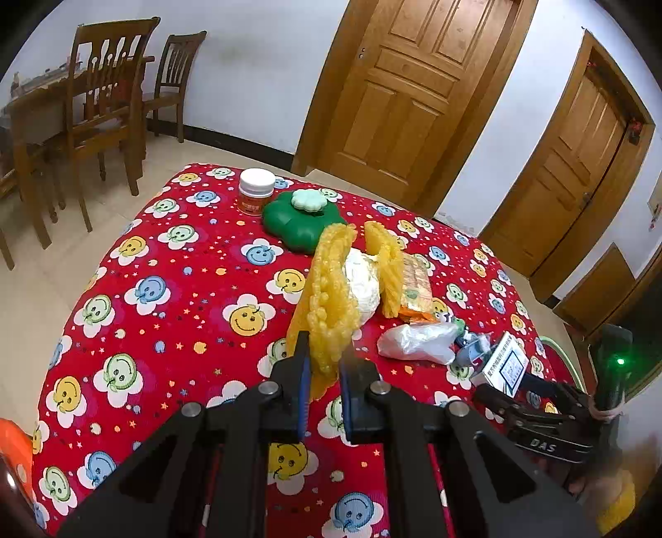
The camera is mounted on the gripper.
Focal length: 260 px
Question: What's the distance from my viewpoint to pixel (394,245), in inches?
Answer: 7.6 in.

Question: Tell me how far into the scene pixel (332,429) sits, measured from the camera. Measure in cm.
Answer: 14.6 cm.

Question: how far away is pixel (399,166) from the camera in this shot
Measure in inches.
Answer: 62.2 in.

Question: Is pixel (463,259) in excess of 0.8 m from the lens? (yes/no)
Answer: No.

